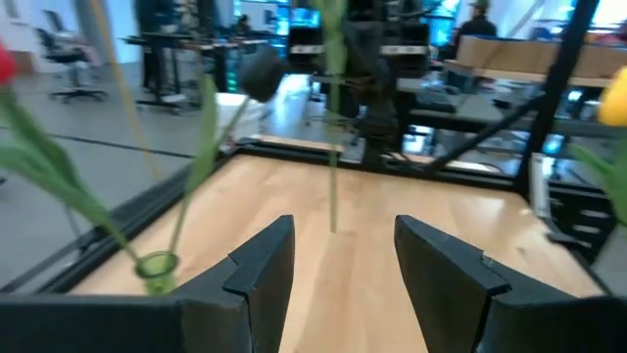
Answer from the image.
How far back from the lens is pixel 473,217?
a. 122.9cm
b. 66.4cm
b. 66.4cm
How do pixel 54,220 and pixel 183,271 compare, which is closer to the camera?
a. pixel 183,271
b. pixel 54,220
a. pixel 183,271
How far off is pixel 253,325 from whoever took this picture?
a. 3.5cm
b. 1.9cm
c. 6.2cm
d. 1.1cm
c. 6.2cm
What distance separates pixel 505,217 from the camera?
a. 67.3cm
b. 42.4cm
c. 169.7cm
d. 106.9cm
a. 67.3cm
